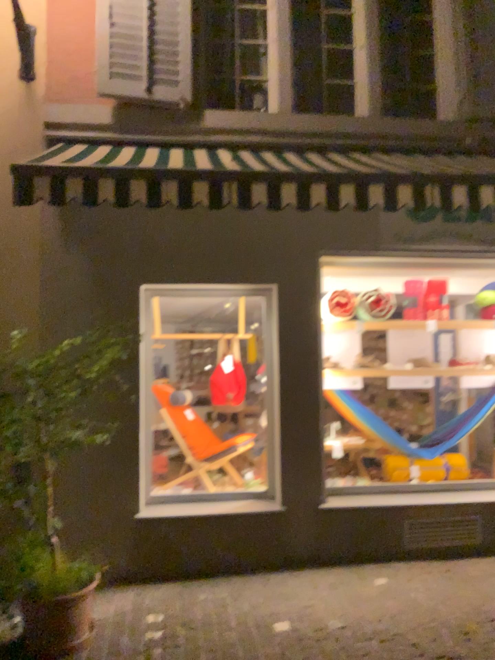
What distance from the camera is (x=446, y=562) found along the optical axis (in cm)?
427

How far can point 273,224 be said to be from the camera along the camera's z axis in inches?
176

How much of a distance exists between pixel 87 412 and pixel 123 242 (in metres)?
1.33

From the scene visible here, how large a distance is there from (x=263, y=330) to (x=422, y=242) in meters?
1.55

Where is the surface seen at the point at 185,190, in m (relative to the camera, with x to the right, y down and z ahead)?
(-0.35, -0.75, 3.15)

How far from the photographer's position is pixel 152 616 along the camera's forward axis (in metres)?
3.48

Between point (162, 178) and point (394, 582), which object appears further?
point (394, 582)

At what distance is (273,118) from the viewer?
449 cm

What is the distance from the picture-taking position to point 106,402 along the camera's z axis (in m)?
4.15

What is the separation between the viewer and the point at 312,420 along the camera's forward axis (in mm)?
4453

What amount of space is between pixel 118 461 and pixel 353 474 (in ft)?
6.10

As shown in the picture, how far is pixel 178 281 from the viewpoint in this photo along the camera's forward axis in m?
4.36

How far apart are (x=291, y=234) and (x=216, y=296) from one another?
78cm

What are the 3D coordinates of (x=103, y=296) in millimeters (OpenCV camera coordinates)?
(-1105, -203, 4281)

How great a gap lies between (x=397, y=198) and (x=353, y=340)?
1933mm

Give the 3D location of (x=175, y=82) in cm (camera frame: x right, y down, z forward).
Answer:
(-56, -188, 435)

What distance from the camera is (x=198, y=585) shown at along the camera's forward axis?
3.93m

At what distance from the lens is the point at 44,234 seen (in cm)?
423

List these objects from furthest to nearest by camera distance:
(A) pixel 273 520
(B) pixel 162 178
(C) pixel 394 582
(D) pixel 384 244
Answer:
(D) pixel 384 244 > (A) pixel 273 520 > (C) pixel 394 582 > (B) pixel 162 178

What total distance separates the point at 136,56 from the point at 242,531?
3.71 metres

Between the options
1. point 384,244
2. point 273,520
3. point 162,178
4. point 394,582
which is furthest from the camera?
point 384,244

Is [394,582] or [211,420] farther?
[211,420]
